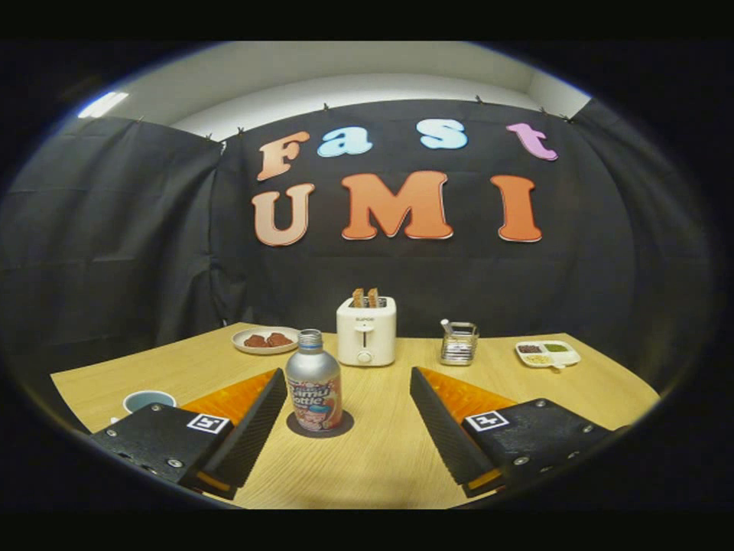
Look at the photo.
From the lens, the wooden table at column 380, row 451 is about 0.232 m away.
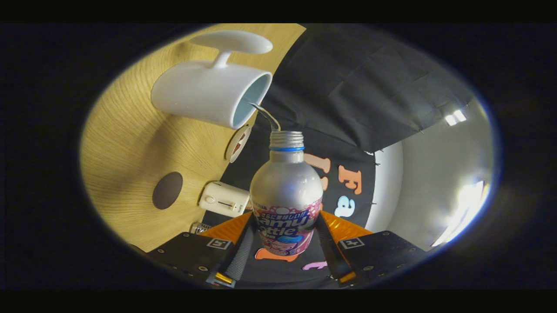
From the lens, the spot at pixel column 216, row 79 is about 0.077 m away.
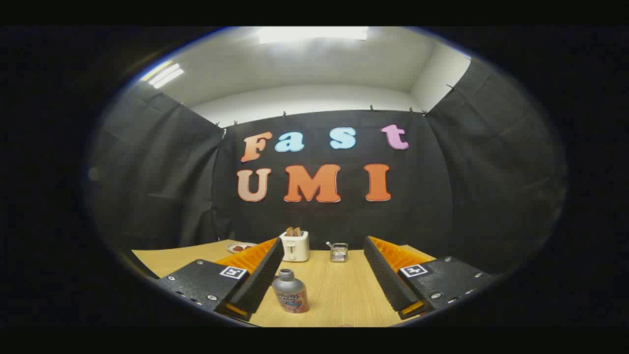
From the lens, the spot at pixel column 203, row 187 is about 0.921 m away.
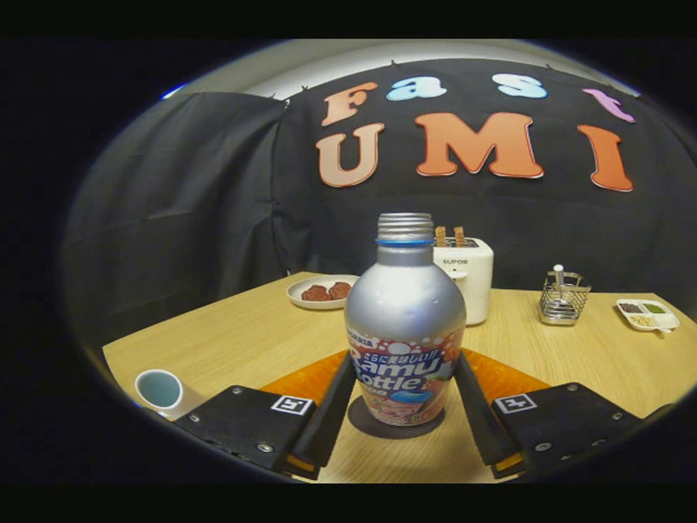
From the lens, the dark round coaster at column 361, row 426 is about 0.161 m away.
